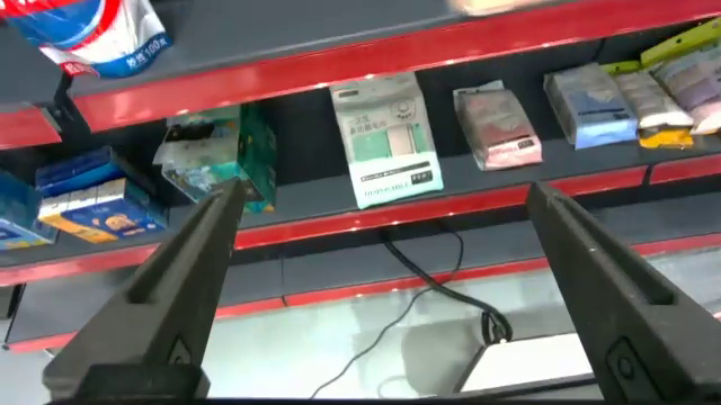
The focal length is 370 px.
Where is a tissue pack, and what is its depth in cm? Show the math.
Pixel: (594, 114)
Edges: (574, 69), (608, 143)
Apparent size = sqrt((608 - 574)^2 + (143 - 69)^2) = 81 px
Real size ≈ 17.3 cm
Distance from the camera = focal length * real size / apparent size = 370 * 17.3 / 81 = 79.0 cm
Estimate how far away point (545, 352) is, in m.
0.942
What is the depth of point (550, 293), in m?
1.125
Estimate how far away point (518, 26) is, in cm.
38.1
